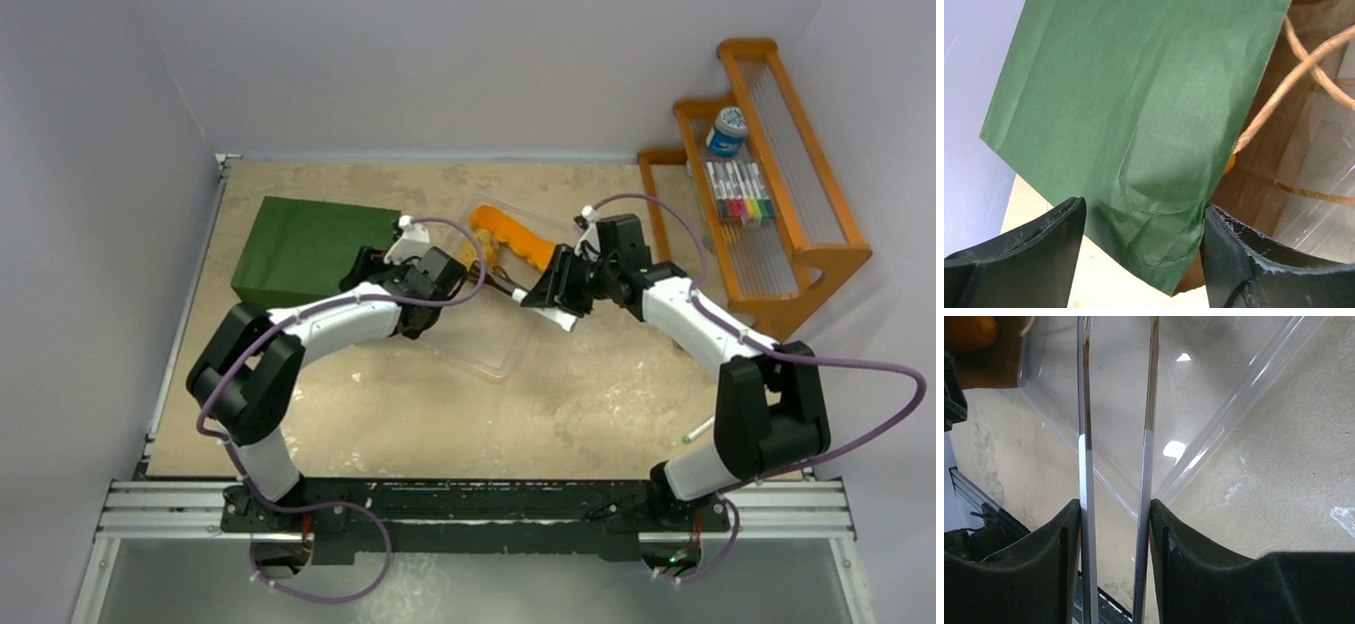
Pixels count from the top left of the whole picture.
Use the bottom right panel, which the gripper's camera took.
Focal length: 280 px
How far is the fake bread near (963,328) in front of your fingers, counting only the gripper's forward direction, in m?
About 0.243 metres, forward only.
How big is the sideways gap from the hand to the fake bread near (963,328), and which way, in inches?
Approximately 6.9 inches left.
